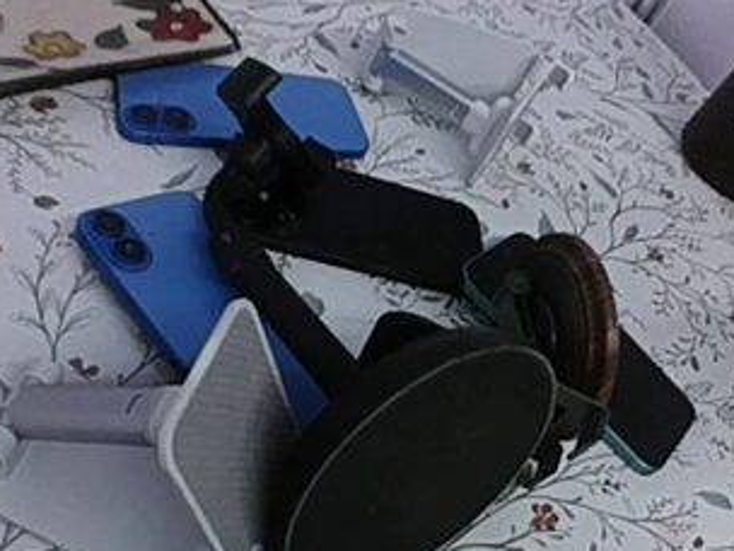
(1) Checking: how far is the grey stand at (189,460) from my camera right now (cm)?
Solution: Close to 22 cm.
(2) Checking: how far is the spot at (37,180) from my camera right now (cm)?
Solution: Close to 38 cm.
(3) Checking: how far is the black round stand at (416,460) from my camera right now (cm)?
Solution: Close to 26 cm.
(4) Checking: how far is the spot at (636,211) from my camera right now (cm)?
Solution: Close to 57 cm.
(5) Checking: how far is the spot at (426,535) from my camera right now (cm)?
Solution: Close to 29 cm.
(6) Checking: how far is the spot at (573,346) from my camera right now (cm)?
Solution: Close to 33 cm.
